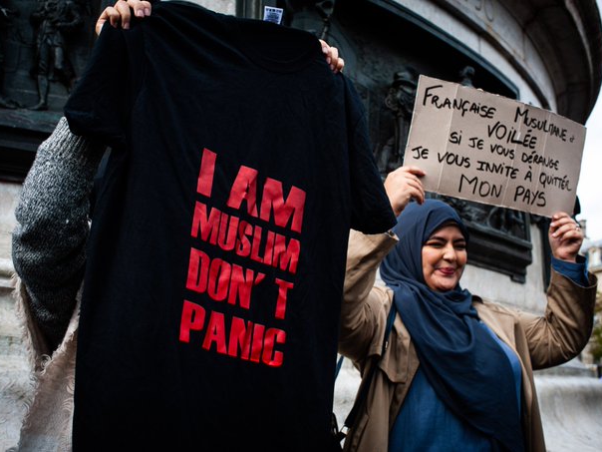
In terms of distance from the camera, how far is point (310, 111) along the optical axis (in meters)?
1.62

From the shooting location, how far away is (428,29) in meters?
5.09

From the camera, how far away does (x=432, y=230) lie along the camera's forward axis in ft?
7.50

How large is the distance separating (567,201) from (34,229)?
236 centimetres

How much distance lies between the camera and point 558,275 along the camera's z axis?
2427 millimetres

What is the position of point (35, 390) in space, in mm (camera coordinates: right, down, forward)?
(-643, 398, 1405)

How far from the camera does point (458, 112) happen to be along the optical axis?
7.82 feet

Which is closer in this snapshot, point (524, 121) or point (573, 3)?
point (524, 121)

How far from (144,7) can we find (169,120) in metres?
0.28

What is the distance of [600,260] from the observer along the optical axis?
52656 millimetres

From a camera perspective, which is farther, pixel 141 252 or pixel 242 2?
pixel 242 2

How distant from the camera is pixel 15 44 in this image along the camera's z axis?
11.1 ft

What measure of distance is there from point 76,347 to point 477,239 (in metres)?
4.49

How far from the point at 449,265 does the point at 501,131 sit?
679mm

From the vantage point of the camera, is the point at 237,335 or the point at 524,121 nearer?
the point at 237,335

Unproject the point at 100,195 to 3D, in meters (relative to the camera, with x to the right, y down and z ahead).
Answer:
(-0.45, -0.07, 1.31)

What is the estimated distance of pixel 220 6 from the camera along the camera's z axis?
393cm

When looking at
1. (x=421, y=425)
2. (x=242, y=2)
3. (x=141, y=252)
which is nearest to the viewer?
(x=141, y=252)

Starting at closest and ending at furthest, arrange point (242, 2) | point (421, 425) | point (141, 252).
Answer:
point (141, 252) < point (421, 425) < point (242, 2)

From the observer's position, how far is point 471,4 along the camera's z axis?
580 centimetres

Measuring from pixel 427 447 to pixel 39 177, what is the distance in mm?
1425

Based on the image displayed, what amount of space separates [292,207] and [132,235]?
16.9 inches

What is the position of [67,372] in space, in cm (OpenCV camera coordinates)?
(-57, 36, 143)
